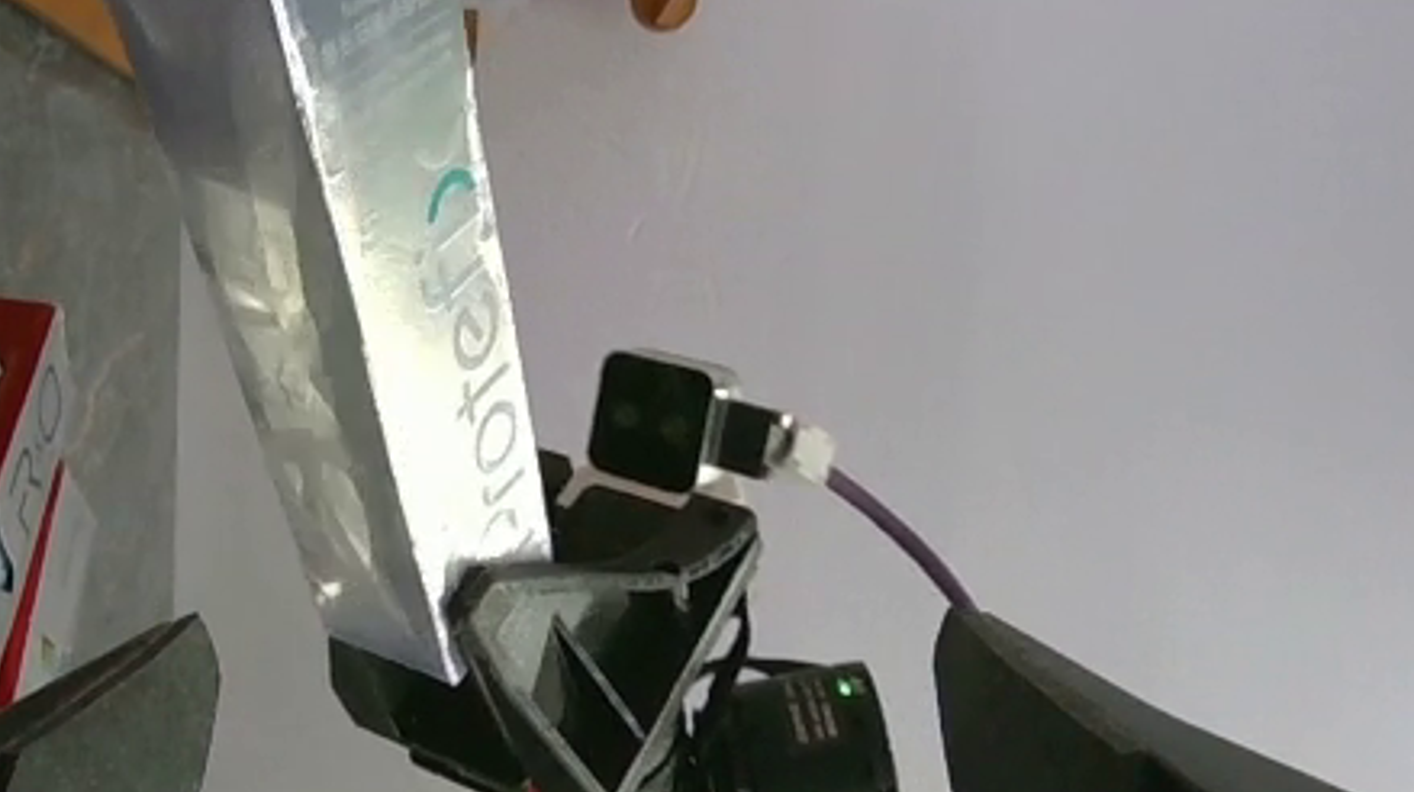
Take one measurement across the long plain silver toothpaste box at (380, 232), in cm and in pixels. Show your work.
True span ≈ 5.4 cm
Edge pixels: (212, 284), (492, 199)
Apparent span = √((492 − 212)² + (284 − 199)²) = 293 px
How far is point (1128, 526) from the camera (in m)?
0.90
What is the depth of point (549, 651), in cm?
30.3
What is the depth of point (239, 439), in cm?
81.3
